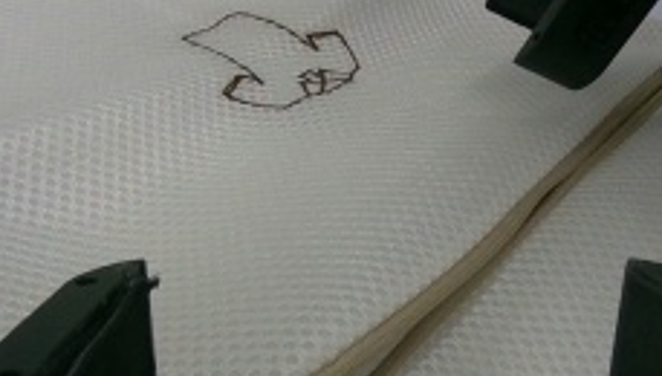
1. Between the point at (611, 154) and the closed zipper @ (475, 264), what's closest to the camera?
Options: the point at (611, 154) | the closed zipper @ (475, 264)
the closed zipper @ (475, 264)
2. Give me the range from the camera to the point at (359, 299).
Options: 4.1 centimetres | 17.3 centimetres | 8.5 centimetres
17.3 centimetres
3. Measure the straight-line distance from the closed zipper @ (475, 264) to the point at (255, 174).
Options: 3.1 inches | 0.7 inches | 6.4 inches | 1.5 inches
3.1 inches
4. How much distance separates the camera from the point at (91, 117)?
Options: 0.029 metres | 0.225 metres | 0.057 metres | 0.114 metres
0.225 metres
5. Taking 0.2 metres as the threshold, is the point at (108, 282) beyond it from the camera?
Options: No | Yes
No
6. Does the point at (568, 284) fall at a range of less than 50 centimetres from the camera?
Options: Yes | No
Yes
